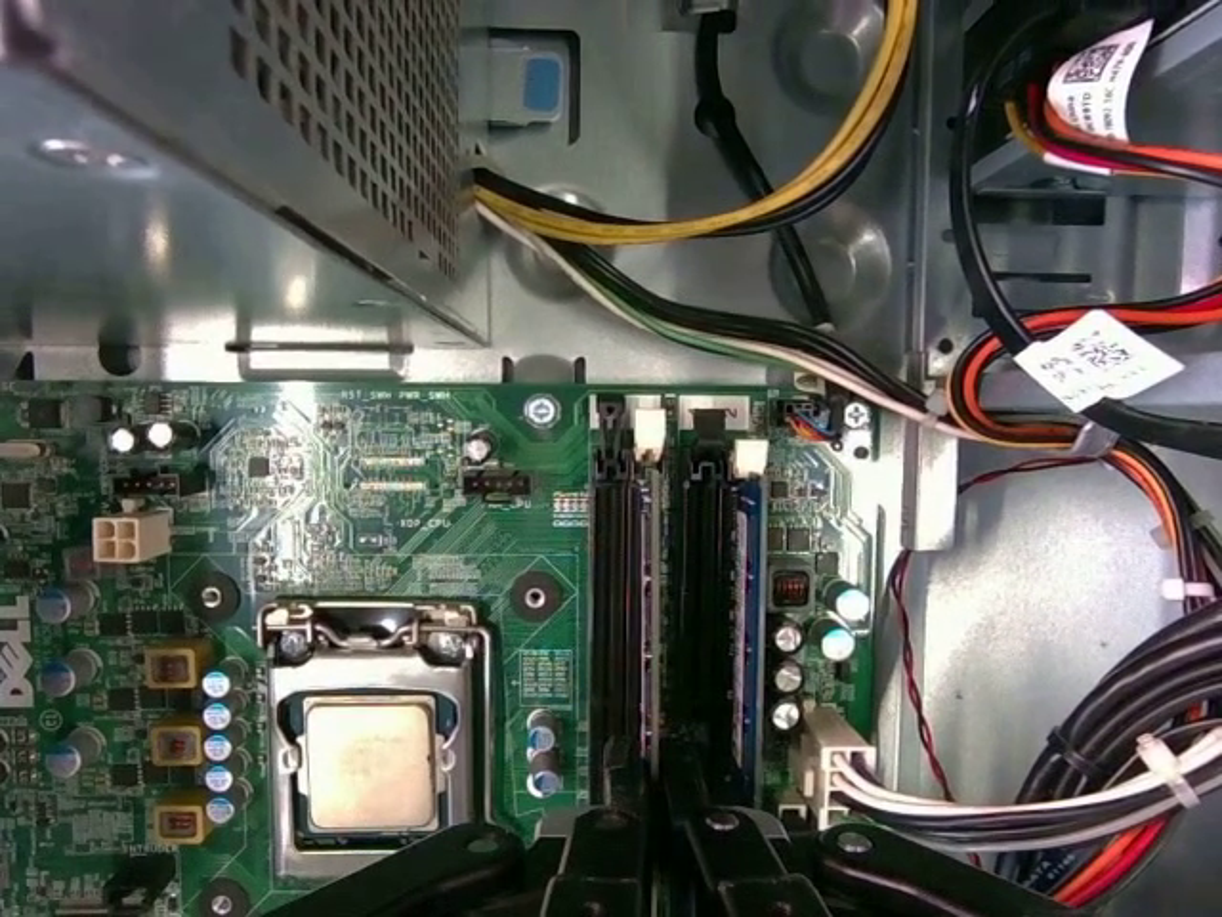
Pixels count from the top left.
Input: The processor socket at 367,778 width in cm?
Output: 3.0 cm.
